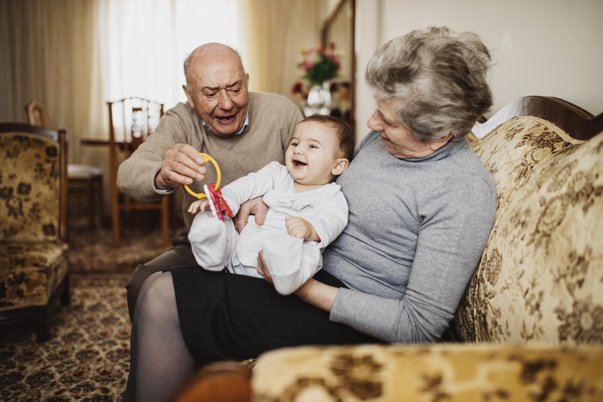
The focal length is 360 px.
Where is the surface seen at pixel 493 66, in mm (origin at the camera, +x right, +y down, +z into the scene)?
(696, -489, 1323)

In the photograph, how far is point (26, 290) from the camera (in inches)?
68.0

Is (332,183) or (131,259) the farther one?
(131,259)

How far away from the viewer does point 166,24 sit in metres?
4.65

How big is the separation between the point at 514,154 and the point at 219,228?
0.79m

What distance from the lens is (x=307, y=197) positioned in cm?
112

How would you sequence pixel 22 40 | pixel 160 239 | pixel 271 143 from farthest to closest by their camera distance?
pixel 22 40, pixel 160 239, pixel 271 143

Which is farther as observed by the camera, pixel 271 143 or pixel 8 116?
pixel 8 116

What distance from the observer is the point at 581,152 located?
0.69 metres

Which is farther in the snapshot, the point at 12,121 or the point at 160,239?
the point at 12,121

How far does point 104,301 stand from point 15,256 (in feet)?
2.16

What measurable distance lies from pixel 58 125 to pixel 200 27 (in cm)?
220

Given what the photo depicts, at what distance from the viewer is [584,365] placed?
0.45 metres

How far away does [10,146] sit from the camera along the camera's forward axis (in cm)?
194

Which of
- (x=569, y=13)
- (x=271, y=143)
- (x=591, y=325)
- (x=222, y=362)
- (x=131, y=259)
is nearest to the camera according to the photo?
(x=591, y=325)

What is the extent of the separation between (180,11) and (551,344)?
5298 millimetres

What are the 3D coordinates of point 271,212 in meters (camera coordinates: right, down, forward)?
(-0.09, 0.04, 1.14)

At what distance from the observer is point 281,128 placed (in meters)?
1.68

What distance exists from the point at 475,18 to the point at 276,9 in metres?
3.95

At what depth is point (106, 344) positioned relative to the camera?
1.82 meters

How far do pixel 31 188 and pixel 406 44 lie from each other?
2.05 m

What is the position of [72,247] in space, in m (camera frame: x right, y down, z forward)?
(-2.11, 0.42, 3.35)

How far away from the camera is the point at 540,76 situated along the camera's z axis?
1.19 m
